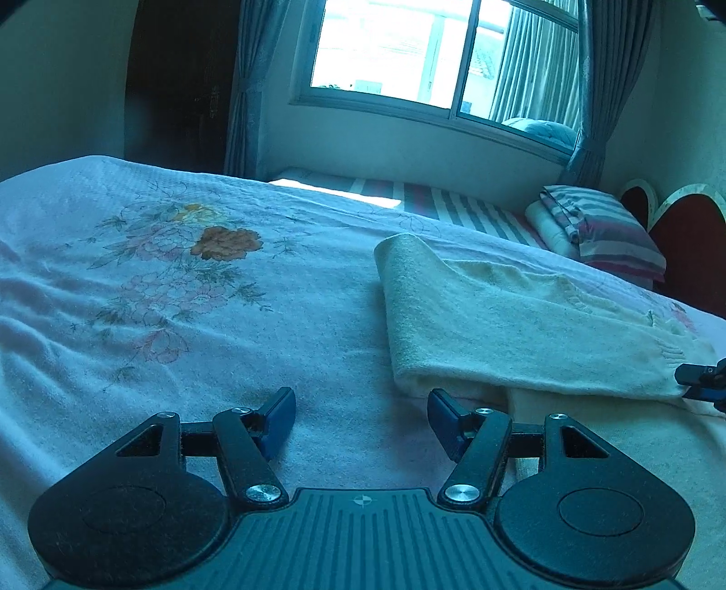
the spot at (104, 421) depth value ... 0.4 ft
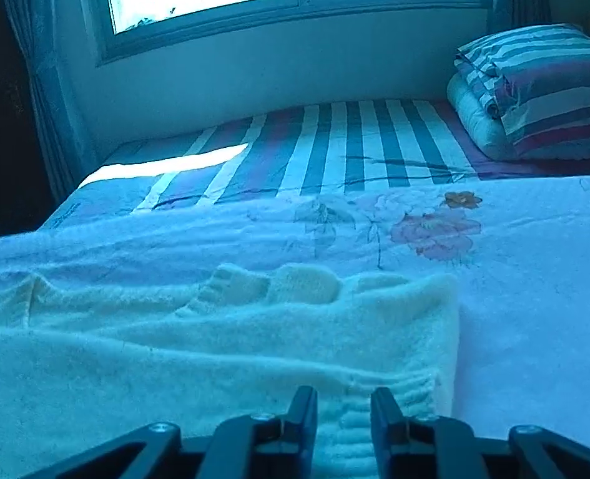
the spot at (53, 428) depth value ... 0.6 ft
